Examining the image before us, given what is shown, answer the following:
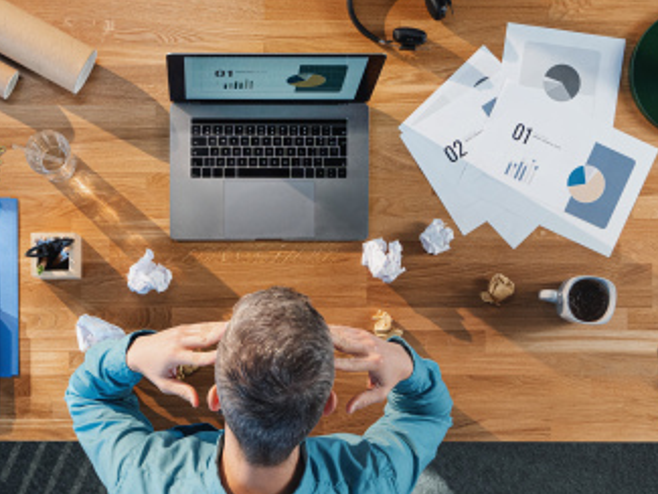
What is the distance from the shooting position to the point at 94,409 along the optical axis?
1.25 meters

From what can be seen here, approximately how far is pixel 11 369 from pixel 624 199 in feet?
4.53

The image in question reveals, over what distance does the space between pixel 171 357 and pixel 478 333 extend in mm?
670

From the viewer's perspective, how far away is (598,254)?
4.79 ft

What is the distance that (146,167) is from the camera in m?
1.38

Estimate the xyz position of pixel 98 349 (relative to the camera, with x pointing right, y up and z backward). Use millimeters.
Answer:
(-449, -198, -1241)

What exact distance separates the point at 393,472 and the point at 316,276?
43 centimetres

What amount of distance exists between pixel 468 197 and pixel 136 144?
73 cm

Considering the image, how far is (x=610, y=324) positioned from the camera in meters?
1.47

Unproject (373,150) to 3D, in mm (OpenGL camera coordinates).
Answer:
(95, 211, -1421)

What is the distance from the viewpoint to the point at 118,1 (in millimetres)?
1372

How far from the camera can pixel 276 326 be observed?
0.93m

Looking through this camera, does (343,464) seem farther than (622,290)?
No

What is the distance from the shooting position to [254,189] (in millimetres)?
1362

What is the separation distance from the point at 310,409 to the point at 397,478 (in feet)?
1.25

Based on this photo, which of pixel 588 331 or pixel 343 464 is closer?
pixel 343 464

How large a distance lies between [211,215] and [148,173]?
167 millimetres

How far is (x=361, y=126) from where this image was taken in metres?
1.38

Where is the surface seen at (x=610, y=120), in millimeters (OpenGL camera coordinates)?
(613, 278, -1453)

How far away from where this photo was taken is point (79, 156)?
1.38m
